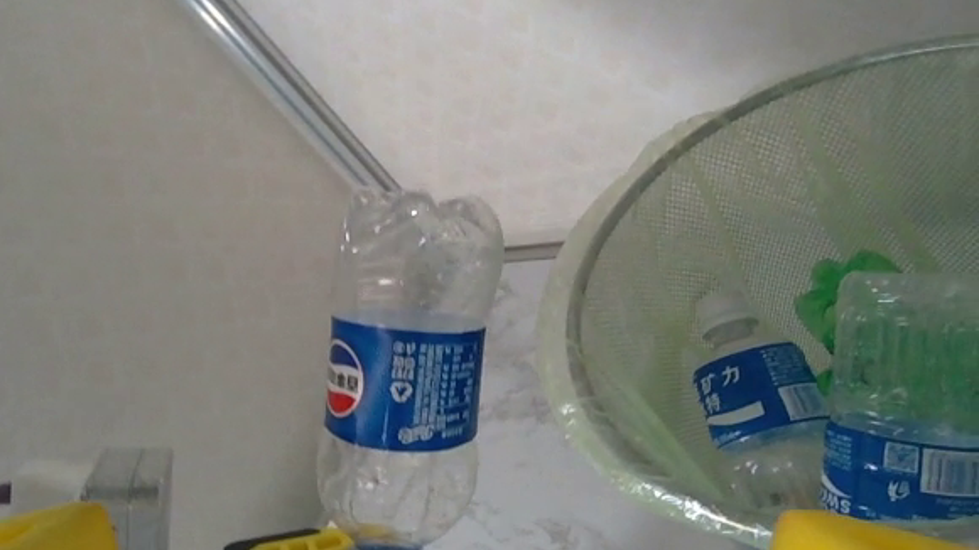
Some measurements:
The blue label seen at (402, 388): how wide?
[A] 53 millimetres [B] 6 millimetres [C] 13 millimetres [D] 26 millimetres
A
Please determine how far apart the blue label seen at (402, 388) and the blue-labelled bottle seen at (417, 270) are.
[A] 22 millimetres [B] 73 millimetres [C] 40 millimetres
C
